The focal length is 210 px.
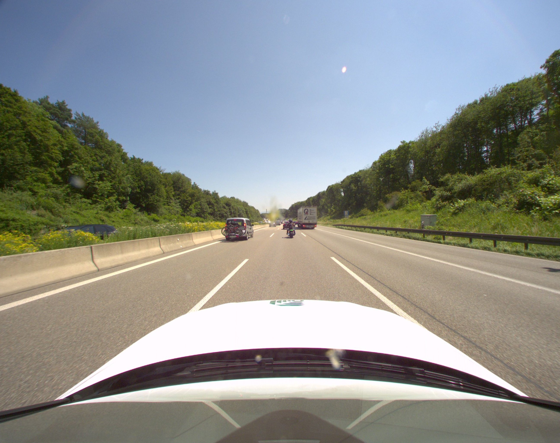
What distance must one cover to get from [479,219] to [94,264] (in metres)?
21.1

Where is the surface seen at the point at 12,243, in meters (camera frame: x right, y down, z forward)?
(-6.71, 0.57, 5.18)

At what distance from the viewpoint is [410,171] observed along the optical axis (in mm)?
68057

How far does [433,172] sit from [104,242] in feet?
257

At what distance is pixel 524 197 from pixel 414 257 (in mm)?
11943

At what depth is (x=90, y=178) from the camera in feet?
131

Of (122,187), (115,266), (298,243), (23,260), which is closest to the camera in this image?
(23,260)

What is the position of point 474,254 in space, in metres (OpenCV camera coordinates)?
(7.85, 1.40, 8.62)

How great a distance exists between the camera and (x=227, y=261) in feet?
26.2

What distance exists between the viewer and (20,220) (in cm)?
2257

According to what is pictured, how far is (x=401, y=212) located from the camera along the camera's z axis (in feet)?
92.3

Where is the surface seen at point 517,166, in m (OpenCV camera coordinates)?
(19.21, -4.40, 17.21)

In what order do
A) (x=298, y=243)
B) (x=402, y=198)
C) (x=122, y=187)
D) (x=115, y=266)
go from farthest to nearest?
(x=122, y=187), (x=402, y=198), (x=298, y=243), (x=115, y=266)

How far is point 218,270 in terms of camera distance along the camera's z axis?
650cm

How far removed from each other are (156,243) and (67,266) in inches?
159

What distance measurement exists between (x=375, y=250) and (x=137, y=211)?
56633 millimetres

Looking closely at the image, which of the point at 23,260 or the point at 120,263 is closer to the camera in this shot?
the point at 23,260

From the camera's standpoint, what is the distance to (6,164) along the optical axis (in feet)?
82.9

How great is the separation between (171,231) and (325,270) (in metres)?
9.59

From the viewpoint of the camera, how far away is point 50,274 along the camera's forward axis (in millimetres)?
5389

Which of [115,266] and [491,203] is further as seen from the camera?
[491,203]

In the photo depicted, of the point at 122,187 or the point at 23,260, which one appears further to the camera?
the point at 122,187

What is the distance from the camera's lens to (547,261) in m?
7.06
